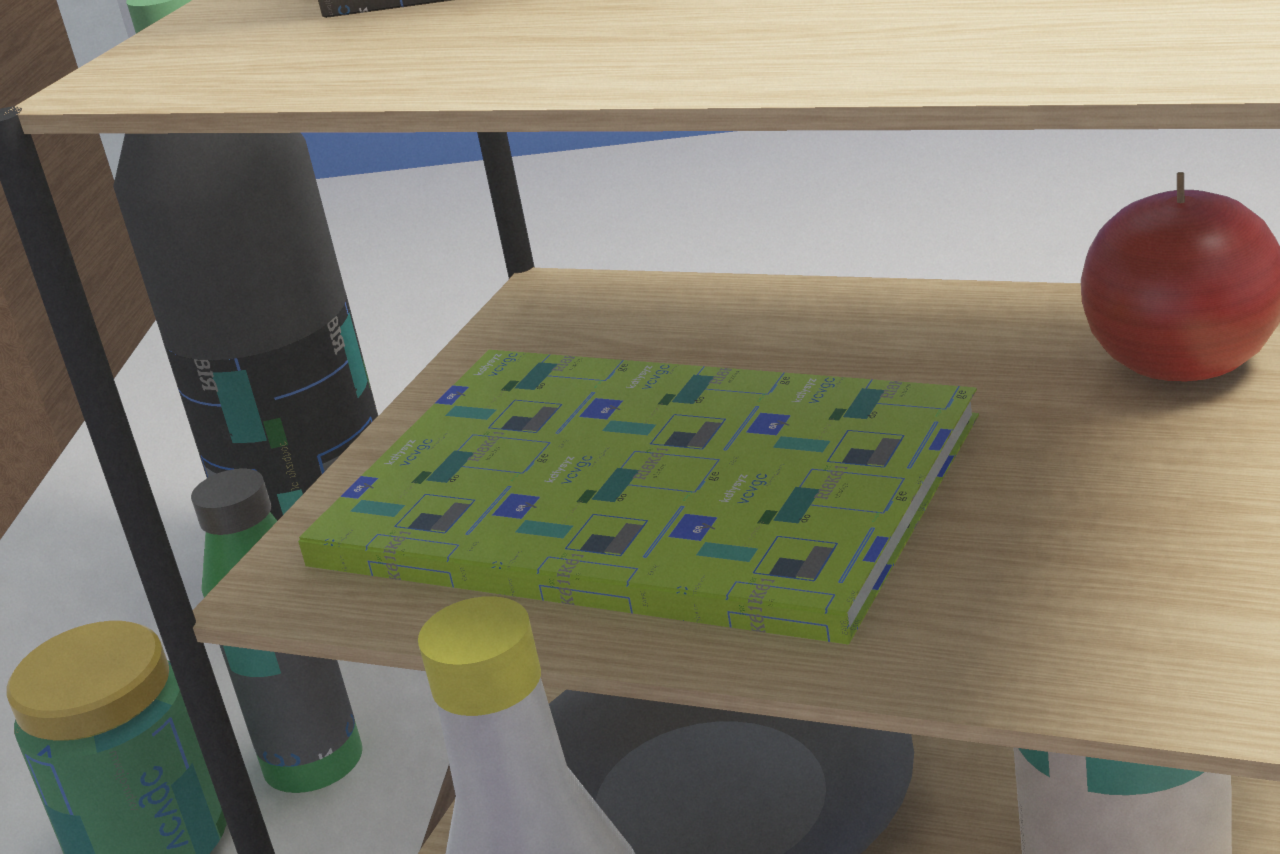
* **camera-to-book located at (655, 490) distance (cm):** 61.7
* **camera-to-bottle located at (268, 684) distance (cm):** 79.2
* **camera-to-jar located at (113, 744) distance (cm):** 74.0
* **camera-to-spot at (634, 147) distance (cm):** 142.9
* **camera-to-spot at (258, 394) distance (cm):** 86.0
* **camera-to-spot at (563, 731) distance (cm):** 79.4
